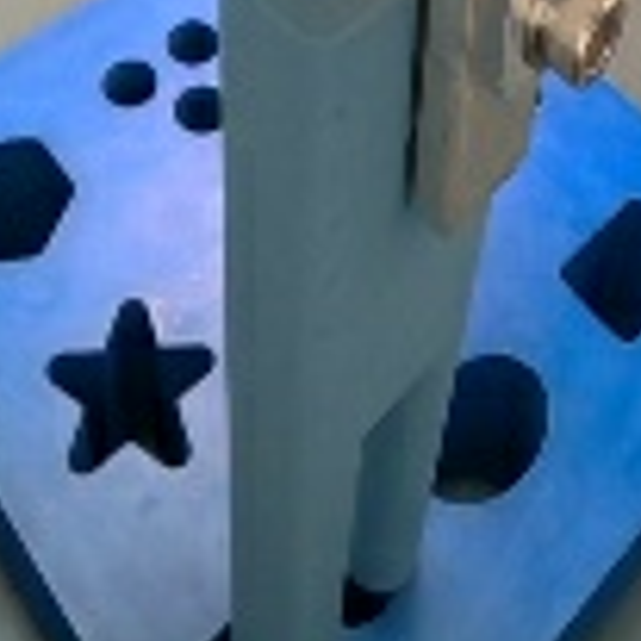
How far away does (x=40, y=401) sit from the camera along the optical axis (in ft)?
0.87

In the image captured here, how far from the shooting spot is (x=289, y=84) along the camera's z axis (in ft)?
0.40

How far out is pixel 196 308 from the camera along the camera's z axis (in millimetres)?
284

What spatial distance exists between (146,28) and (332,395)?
0.688ft

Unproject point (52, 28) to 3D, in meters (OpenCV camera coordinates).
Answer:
(-0.093, -0.076, 0.340)

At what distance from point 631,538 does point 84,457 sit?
14.9 centimetres

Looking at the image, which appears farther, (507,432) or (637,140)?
(637,140)

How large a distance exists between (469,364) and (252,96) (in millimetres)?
165

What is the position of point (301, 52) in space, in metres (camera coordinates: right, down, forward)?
(-0.002, -0.024, 0.117)

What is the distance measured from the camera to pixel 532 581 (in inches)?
9.79

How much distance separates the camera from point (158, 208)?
0.990 ft

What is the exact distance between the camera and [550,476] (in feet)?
0.87

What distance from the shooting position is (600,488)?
0.26m

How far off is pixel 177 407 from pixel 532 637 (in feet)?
0.34

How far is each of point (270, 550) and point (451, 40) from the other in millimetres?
96

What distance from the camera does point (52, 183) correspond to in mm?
319

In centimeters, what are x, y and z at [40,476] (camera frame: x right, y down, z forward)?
(-7.3, 3.0, 25.5)

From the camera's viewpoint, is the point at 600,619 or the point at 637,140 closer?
the point at 600,619

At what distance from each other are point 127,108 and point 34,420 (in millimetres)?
95

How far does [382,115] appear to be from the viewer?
0.13m
